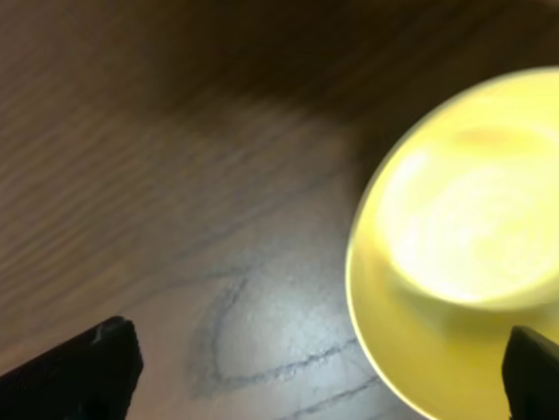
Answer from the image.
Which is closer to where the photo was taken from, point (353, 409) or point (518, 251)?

Point (518, 251)

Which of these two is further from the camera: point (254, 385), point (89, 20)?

Point (254, 385)

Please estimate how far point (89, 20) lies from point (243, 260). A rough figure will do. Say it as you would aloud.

Four inches

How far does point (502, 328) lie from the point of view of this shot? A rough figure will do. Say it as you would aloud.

Seven inches

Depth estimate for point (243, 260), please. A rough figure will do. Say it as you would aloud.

Seven inches

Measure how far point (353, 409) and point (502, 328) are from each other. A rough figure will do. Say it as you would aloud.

Three inches

